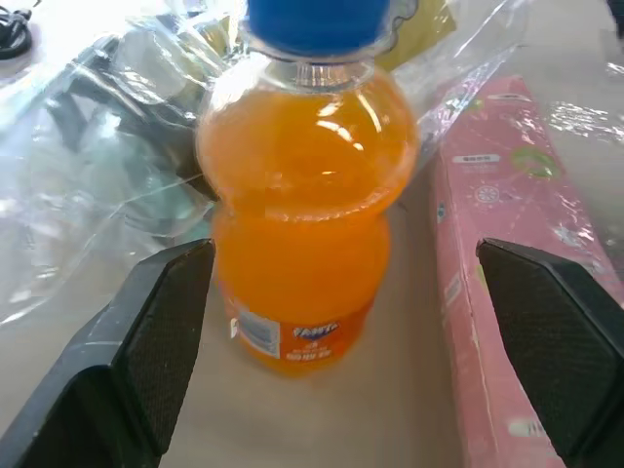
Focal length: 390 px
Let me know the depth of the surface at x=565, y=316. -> The camera is 0.068 m from the surface at x=565, y=316.
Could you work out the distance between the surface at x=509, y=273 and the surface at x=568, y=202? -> Roughly 0.106 m in a straight line.
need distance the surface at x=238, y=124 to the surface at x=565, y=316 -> That's roughly 0.078 m.
